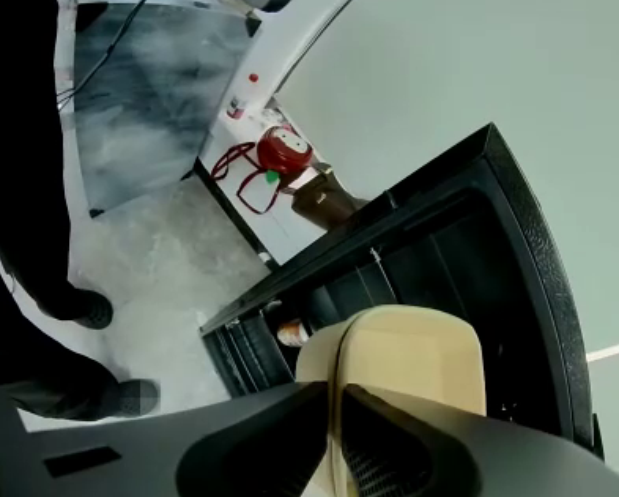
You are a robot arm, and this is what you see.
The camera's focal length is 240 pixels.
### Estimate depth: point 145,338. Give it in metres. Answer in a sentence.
Relative to the camera, point 145,338 sits at a depth of 0.782 metres.

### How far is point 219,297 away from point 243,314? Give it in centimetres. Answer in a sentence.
The segment joining point 219,297 and point 243,314 has a length of 51.8 centimetres.

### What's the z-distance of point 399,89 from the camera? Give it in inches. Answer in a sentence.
Measured from the camera, point 399,89 is 28.4 inches away.

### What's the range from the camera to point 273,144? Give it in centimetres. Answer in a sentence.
Looking through the camera, point 273,144 is about 89.9 centimetres away.

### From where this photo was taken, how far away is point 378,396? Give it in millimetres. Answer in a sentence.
Looking through the camera, point 378,396 is about 86 millimetres away.

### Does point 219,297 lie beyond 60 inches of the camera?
no

